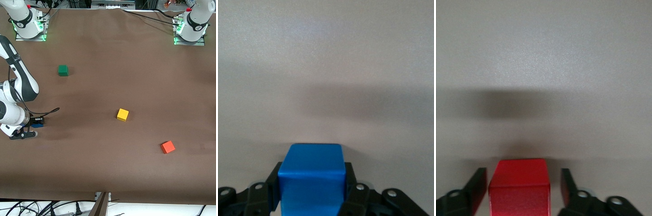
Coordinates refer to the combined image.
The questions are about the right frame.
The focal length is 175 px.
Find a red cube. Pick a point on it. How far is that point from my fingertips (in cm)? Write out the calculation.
Where the fingertips would meet: at (523, 175), depth ≈ 16.4 cm
Red cube: at (519, 187), depth ≈ 13.9 cm
Ahead = object depth - fingertip depth = 13.9 - 16.4 = -2.5 cm
Right of the fingertips ≈ -0.1 cm
Down from the fingertips ≈ 0.0 cm
Total distance = √(ahead² + right² + down²) = √((-2.5)² + (-0.1)² + 0.0²) = 2.5 cm
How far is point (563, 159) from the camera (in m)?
0.19
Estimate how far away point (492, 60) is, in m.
0.17
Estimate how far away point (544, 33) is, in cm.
16.6
